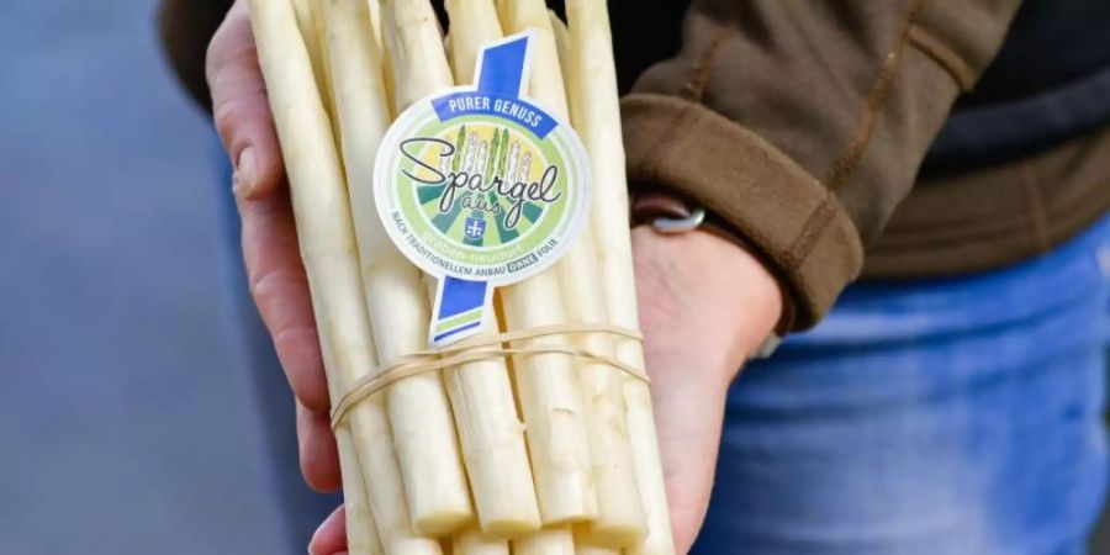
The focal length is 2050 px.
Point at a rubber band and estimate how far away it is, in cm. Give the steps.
Position in the image: (480, 354)
Opposite edges: (339, 398), (638, 332)
Span in the image = sqrt((638 - 339)^2 + (398 - 332)^2) = 306 px
Actual span: about 10.0 cm
Distance from the camera = focal length * actual span / span in the image = 2050 * 10.0 / 306 = 67.0 cm
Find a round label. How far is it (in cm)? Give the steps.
Position in the image: (480, 185)
Opposite edges: (376, 165), (586, 205)
Span in the image = sqrt((586 - 376)^2 + (205 - 165)^2) = 214 px
Actual span: about 7.2 cm
Distance from the camera = focal length * actual span / span in the image = 2050 * 7.2 / 214 = 69.0 cm
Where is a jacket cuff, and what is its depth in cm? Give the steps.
Position in the image: (748, 195)
Opposite edges: (627, 96), (851, 279)
Span in the image = sqrt((851 - 627)^2 + (279 - 96)^2) = 289 px
Actual span: about 10.8 cm
Distance from the camera = focal length * actual span / span in the image = 2050 * 10.8 / 289 = 76.6 cm
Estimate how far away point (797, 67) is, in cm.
77.4
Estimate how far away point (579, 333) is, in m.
0.687
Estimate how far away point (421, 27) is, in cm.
69.8
